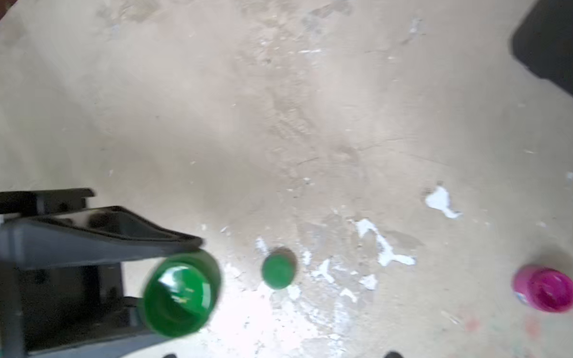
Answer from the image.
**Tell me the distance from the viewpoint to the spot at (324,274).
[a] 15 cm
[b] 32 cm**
b

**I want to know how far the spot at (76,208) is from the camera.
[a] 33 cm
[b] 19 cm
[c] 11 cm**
b

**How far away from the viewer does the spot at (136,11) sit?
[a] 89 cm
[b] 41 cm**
b

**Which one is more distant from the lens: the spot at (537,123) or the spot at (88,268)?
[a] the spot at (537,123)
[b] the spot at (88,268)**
a

